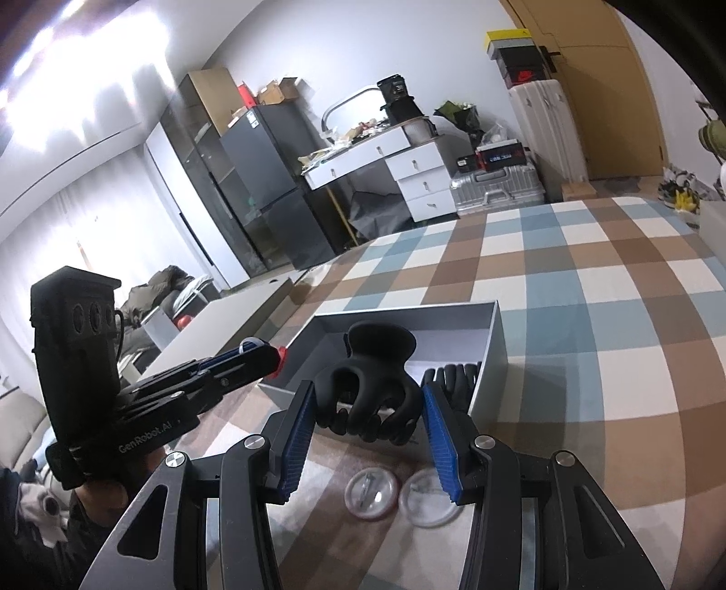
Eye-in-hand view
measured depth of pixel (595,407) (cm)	13.7
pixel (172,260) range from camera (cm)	267.6
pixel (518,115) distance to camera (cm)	113.0
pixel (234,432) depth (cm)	28.3
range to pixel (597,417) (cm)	13.1
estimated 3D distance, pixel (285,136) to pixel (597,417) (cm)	231.2
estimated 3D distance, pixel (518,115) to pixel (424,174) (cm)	71.4
